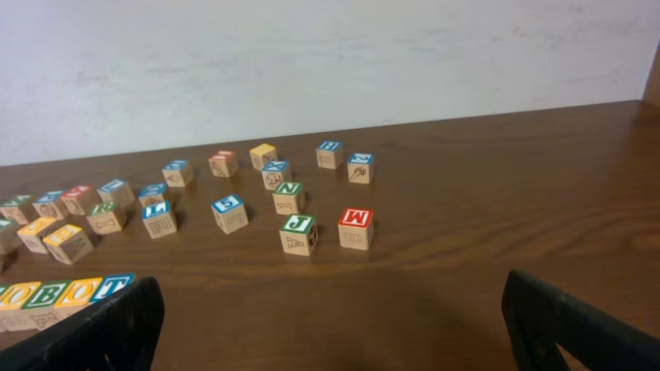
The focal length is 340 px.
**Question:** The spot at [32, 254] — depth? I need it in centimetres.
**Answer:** Close to 40.2 cm.

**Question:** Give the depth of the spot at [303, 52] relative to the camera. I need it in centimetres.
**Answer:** Approximately 55.5 cm.

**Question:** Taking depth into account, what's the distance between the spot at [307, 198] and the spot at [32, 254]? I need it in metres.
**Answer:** The distance is about 0.341 m.

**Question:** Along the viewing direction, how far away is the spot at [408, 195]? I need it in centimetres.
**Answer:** The camera is 42.3 cm from the spot at [408, 195].

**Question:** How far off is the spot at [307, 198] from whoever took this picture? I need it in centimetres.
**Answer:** About 44.0 cm.

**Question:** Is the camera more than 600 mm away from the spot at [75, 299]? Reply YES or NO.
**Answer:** NO

